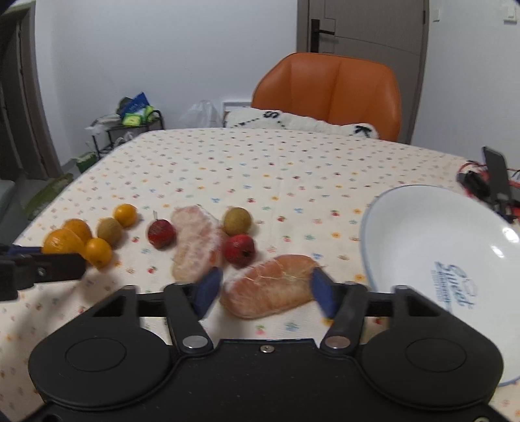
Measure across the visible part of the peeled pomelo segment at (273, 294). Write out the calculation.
Physical size ≈ 3.5 cm
Edges: (262, 262), (279, 312)
Size in pixels = √((279 - 262)² + (312 - 262)²) = 53 px
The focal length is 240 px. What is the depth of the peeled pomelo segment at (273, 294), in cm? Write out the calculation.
Distance = focal length × physical size / size in pixels = 240 × 3.5 / 53 = 15.8 cm
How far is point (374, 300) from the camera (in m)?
0.083
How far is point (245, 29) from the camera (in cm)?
122.4
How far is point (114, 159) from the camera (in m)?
0.356
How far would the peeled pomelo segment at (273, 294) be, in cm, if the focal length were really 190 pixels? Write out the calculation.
Distance = focal length × physical size / size in pixels = 190 × 3.5 / 53 = 12.5 cm
